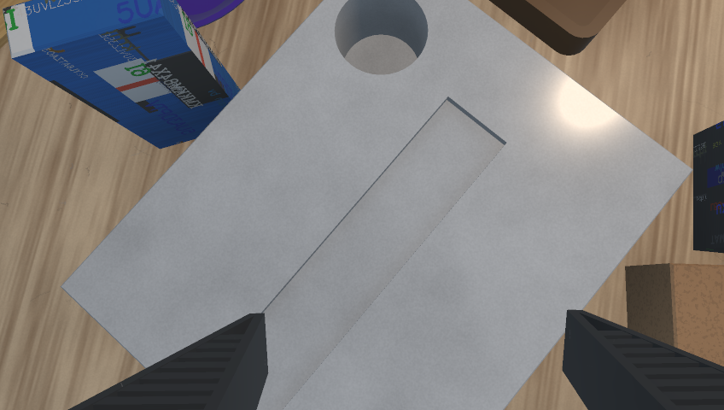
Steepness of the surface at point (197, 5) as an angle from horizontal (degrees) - 0°
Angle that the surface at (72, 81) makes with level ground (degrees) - 90°
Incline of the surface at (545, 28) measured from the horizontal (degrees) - 90°
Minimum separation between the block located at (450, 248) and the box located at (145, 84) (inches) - 0.3 in
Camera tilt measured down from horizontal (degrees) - 81°
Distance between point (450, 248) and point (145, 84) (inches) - 4.6 in
